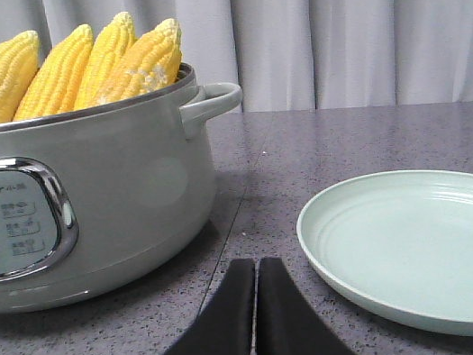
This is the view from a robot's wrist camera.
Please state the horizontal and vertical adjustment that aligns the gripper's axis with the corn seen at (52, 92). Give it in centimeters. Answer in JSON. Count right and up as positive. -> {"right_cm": -17.0, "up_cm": 0.4}
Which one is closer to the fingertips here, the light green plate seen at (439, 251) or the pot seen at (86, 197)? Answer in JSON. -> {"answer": "pot"}
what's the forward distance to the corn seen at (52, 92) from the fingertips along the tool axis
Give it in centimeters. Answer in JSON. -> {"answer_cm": 28.3}
